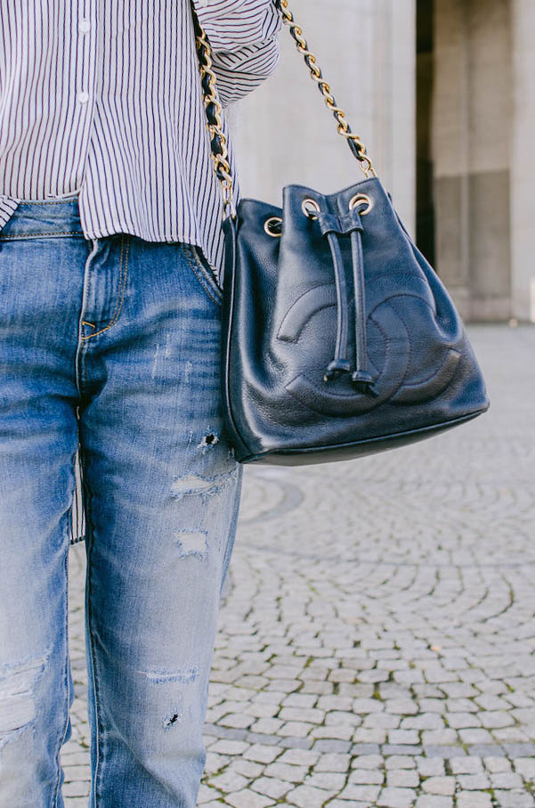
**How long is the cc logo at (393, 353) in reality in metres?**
0.17

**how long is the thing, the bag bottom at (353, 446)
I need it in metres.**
0.24

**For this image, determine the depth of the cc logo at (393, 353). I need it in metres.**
1.31

